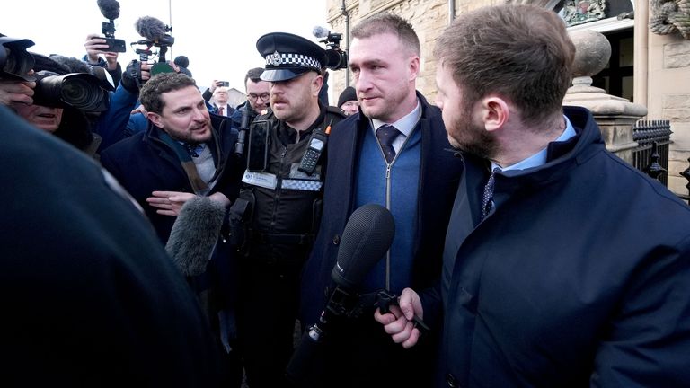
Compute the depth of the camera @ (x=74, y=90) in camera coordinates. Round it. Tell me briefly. The camera @ (x=74, y=90) appears at a camera distance of 148 cm.
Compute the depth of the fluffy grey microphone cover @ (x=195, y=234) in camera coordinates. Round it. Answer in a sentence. The fluffy grey microphone cover @ (x=195, y=234) appears at a camera distance of 141 cm.
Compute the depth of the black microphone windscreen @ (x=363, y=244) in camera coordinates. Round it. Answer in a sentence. The black microphone windscreen @ (x=363, y=244) appears at a camera distance of 114 cm.
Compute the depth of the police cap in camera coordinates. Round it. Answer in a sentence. The police cap appears at a camera distance of 182 cm.
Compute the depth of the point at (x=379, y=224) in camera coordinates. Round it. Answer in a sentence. The point at (x=379, y=224) appears at a camera distance of 115 cm.
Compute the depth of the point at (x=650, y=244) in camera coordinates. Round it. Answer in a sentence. The point at (x=650, y=244) appears at a camera distance of 85 cm.
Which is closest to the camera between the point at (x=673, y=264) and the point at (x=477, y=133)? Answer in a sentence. Of the point at (x=673, y=264) and the point at (x=477, y=133), nearest the camera position is the point at (x=673, y=264).
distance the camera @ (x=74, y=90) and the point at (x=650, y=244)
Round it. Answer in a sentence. Between the camera @ (x=74, y=90) and the point at (x=650, y=244), the distance is 140 cm.
